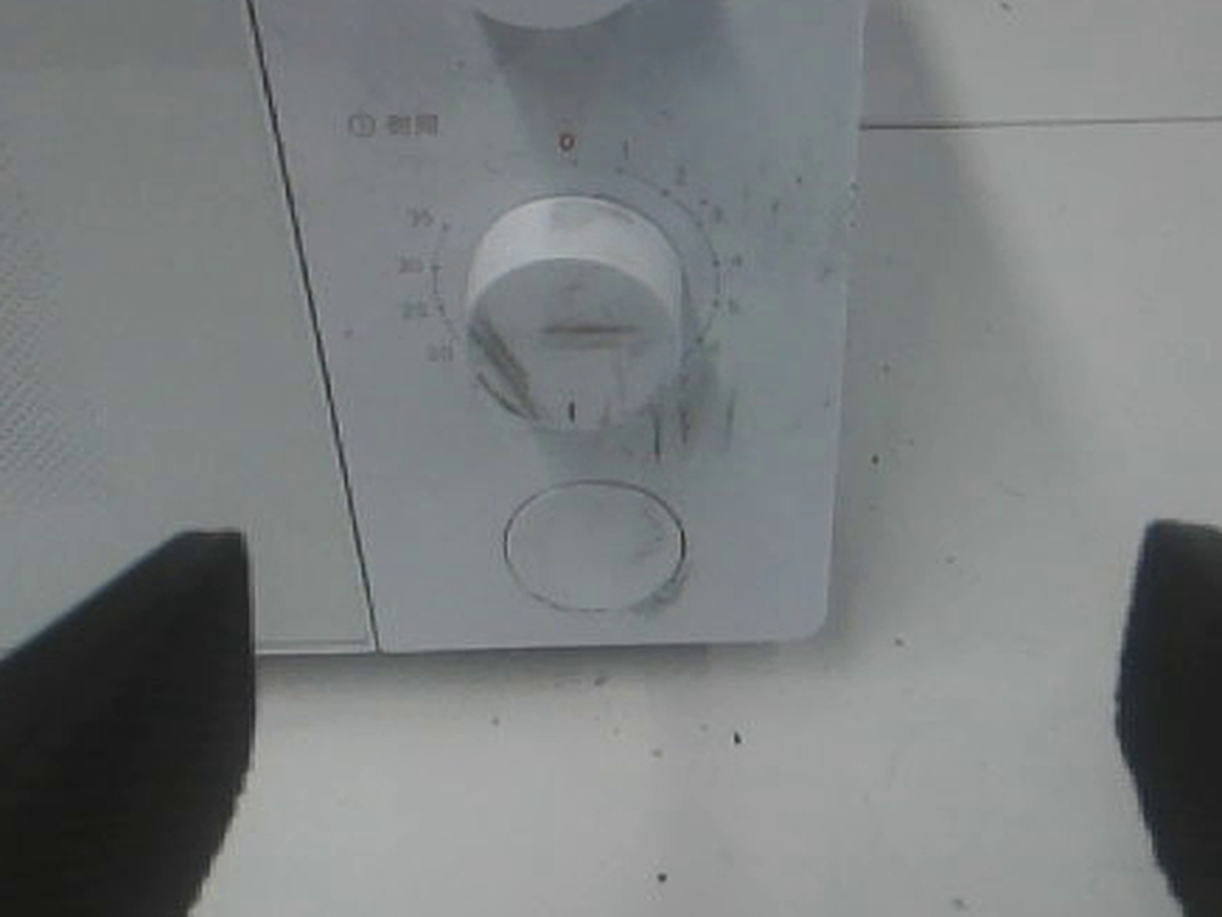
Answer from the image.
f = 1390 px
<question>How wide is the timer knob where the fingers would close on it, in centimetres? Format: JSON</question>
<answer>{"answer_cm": 3.5}</answer>
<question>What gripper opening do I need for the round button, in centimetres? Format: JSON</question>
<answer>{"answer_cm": 3.6}</answer>
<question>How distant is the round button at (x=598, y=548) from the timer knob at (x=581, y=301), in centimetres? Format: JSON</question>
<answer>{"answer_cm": 7.2}</answer>
